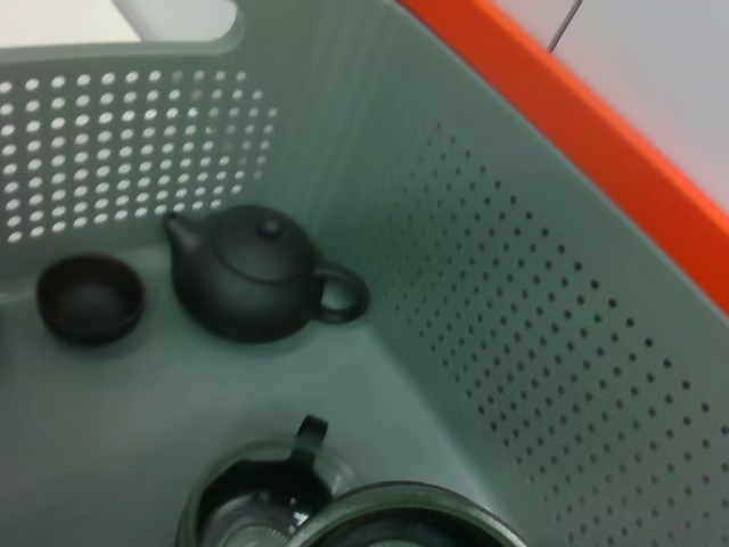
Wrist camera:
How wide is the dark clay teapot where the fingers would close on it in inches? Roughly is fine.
4
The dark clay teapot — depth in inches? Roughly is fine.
14
